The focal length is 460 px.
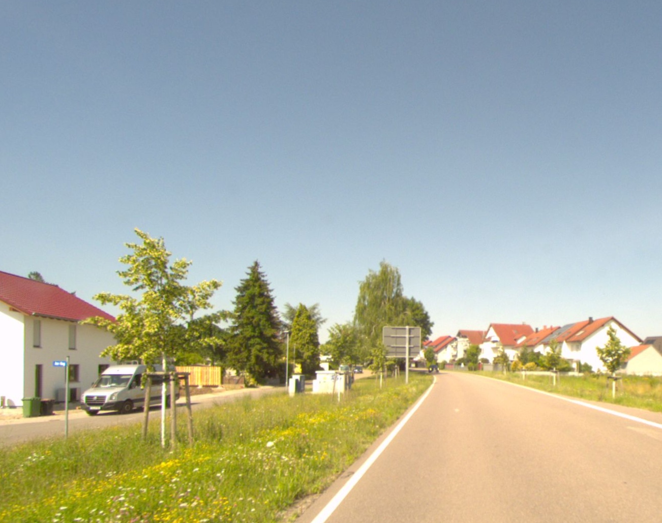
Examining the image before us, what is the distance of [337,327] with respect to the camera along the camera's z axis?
23.4m

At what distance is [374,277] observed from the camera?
6512 centimetres

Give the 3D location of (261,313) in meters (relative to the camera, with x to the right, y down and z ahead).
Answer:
(-6.93, 5.80, 53.92)

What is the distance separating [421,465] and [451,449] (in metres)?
1.46

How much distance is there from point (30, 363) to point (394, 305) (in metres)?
43.1

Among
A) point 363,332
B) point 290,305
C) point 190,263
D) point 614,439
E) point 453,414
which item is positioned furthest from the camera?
point 290,305

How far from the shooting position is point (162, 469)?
763cm

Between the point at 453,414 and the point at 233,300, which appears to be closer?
the point at 453,414

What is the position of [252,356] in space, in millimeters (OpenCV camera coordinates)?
(-7946, 10293, 52919)

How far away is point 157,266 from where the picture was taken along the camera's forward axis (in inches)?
391

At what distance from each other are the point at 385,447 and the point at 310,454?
1.70 metres

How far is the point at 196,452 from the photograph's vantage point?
835cm

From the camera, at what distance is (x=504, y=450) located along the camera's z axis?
25.1ft

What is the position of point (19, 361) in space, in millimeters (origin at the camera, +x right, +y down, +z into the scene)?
(-16000, 5729, 29479)

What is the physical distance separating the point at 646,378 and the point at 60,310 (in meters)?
65.1

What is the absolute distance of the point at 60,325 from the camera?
33038 mm

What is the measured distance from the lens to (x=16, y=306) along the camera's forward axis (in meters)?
29.2

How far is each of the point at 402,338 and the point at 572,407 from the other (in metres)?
22.9

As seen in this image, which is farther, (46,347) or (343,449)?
(46,347)

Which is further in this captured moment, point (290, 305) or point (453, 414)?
point (290, 305)

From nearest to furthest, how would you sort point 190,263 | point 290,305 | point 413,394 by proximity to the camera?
1. point 190,263
2. point 413,394
3. point 290,305

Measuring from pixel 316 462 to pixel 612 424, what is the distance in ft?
26.6

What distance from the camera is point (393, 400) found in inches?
723
